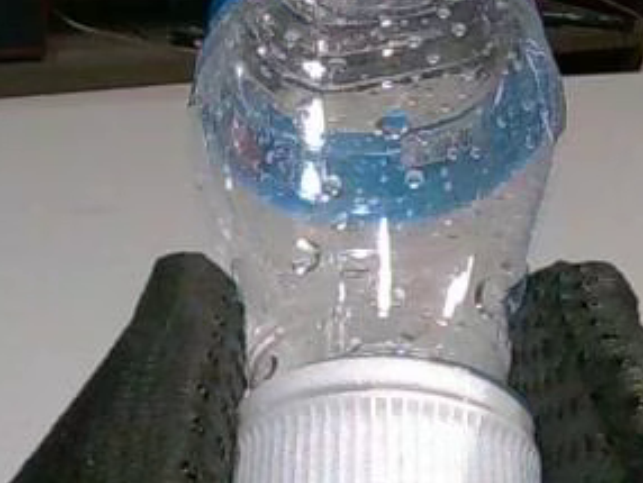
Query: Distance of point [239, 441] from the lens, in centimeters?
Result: 8.5
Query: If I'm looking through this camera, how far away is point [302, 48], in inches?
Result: 4.6
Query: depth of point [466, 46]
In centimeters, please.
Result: 11.7
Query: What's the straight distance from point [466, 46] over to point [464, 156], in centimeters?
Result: 1.6
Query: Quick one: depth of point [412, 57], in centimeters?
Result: 11.5
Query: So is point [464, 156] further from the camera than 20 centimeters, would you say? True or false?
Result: false
